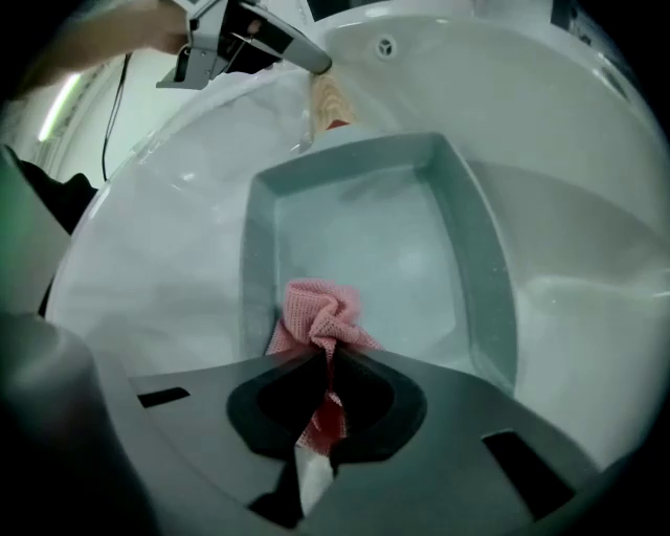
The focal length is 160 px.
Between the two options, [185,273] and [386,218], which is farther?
[185,273]

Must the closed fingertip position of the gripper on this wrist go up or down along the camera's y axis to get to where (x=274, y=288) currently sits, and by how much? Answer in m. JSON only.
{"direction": "up", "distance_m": 0.034}

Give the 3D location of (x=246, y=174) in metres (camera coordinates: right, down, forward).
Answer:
(-0.112, -0.120, 0.175)

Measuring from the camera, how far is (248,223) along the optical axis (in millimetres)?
113

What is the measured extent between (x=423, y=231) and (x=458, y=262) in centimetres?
3.4

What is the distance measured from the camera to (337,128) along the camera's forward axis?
0.340 ft

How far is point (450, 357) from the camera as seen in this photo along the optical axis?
8.7cm

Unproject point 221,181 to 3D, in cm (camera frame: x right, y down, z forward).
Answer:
(-15.2, -11.6, 17.6)

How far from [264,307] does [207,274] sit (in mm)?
114

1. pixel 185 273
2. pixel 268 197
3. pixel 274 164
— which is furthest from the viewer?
pixel 185 273

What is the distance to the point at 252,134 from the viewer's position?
16.0cm

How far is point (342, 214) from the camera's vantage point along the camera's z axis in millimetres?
126

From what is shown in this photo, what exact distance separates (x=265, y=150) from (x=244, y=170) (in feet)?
0.12

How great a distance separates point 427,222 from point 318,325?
11.1cm

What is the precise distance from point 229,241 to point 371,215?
0.16m

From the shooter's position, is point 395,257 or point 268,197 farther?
point 268,197

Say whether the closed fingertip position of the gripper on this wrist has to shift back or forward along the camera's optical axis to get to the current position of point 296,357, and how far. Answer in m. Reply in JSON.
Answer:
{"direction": "back", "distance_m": 0.025}

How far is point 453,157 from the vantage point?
82 millimetres

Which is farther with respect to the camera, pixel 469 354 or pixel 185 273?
pixel 185 273

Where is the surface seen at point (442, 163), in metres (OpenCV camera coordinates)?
(0.086, -0.080, 0.096)

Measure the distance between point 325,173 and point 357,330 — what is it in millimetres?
129

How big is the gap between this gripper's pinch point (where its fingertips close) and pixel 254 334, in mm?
48

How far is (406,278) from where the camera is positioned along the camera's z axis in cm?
10.5

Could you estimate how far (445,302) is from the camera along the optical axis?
96mm

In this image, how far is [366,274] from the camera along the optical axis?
0.11m

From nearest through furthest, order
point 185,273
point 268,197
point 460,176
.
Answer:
1. point 460,176
2. point 268,197
3. point 185,273

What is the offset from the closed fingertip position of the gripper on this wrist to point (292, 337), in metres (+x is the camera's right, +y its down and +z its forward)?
(-0.024, 0.002, 0.007)
